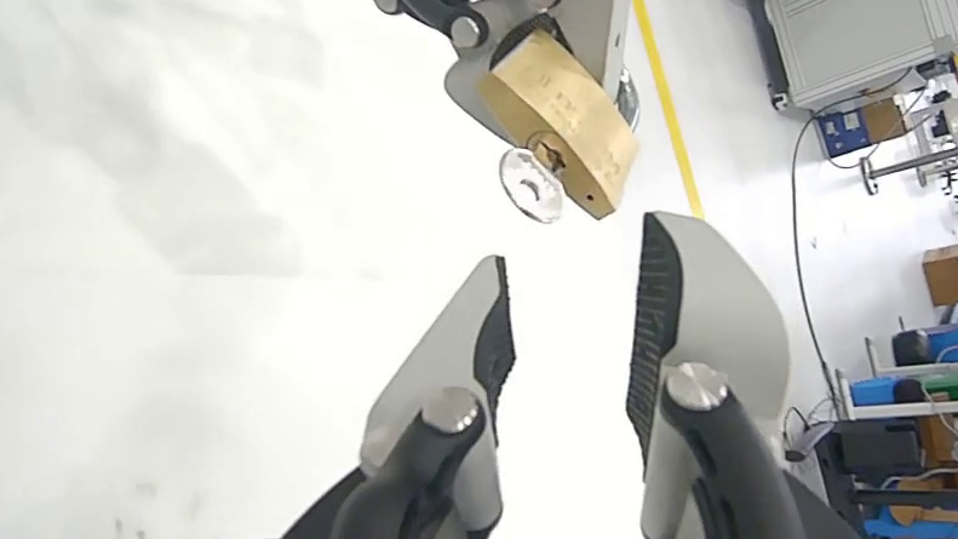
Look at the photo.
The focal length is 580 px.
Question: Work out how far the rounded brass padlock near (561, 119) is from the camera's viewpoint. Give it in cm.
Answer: approx. 14.3 cm

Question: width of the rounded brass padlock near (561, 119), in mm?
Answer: approx. 26 mm

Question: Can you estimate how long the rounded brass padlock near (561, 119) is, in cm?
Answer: approx. 4.4 cm

